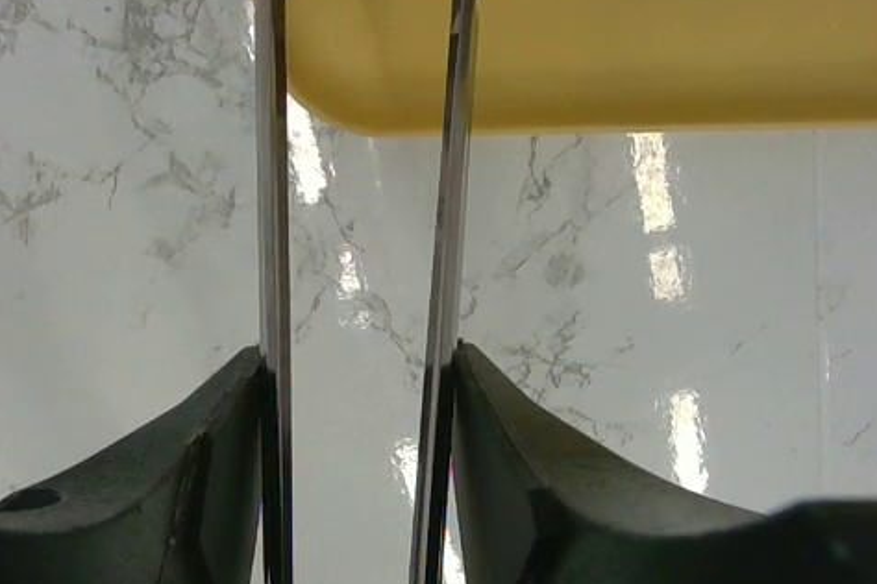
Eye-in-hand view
Say whether the arm needs to shift left or right to align with the yellow tray at <816, 28>.
Answer:
right
What distance along the pointing axis separates the jaws from the yellow tray at <816, 28>? Answer in cm. Round it. Say it as you would aloud.
Answer:
ten centimetres
